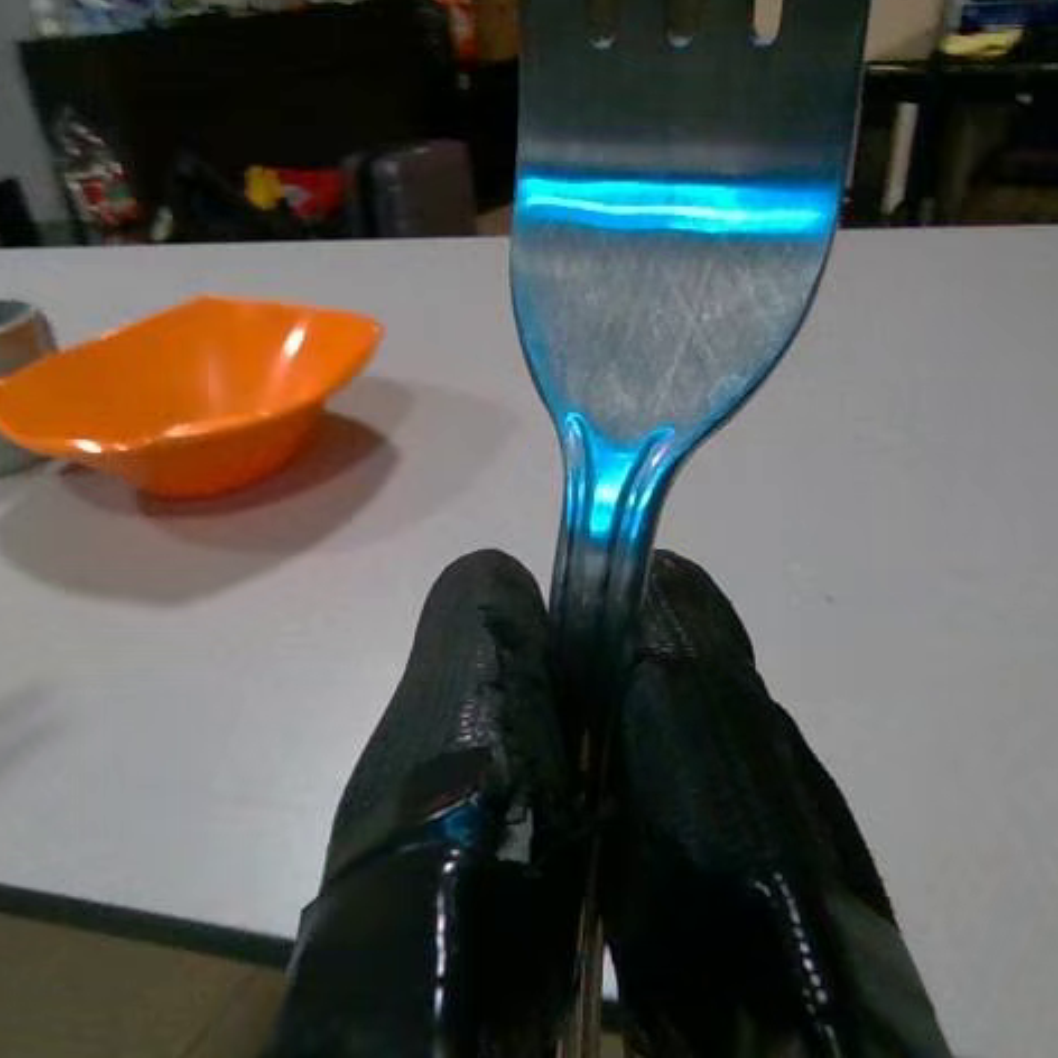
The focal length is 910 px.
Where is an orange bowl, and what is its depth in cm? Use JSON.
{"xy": [189, 402], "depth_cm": 49.0}
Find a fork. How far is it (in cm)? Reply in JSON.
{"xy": [687, 137], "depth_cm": 10.1}
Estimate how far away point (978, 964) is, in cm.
21.3
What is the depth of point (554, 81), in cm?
10.5
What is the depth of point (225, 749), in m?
0.298
